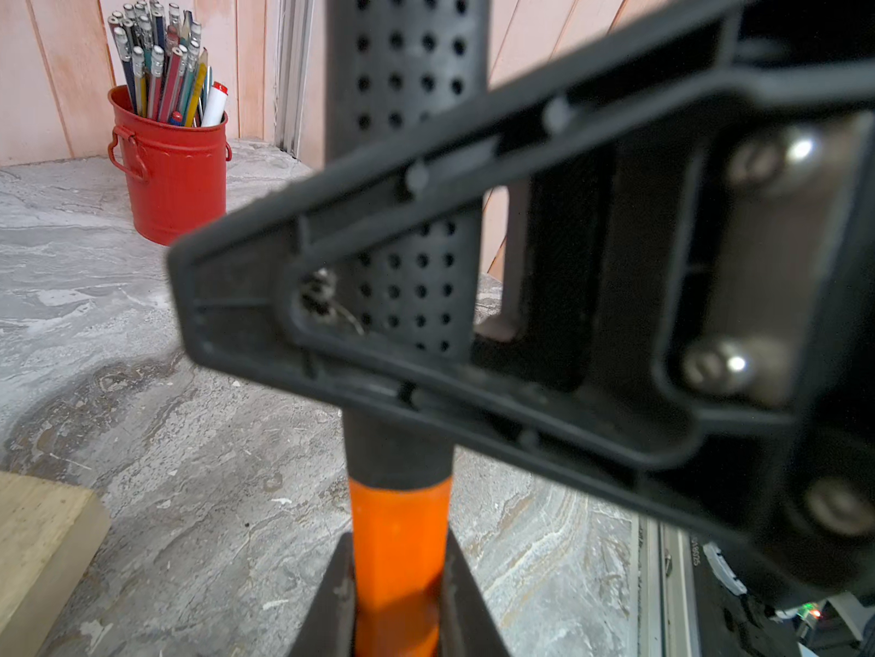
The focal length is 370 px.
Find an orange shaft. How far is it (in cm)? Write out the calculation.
Position in the image: (392, 594)
Edge pixels: (354, 568), (443, 567)
Apparent size = √((443 - 354)² + (568 - 567)²) = 89 px
True size ≈ 1.8 cm
Depth = focal length × true size / apparent size = 370 × 1.8 / 89 = 7.5 cm
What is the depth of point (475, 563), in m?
0.253
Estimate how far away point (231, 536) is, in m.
0.222
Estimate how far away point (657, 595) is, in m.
0.276
